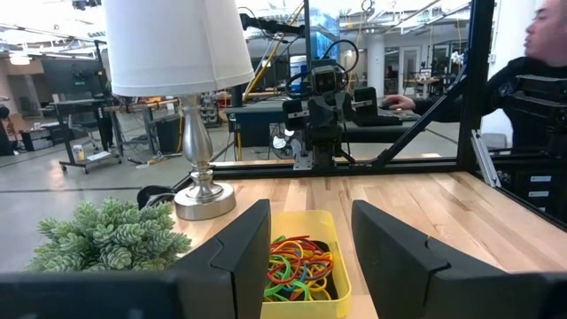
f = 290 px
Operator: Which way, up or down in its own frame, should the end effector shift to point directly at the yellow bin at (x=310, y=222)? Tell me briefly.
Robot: Shift down.
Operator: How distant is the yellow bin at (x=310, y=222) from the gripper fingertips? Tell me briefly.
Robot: The gap is 29.9 centimeters.
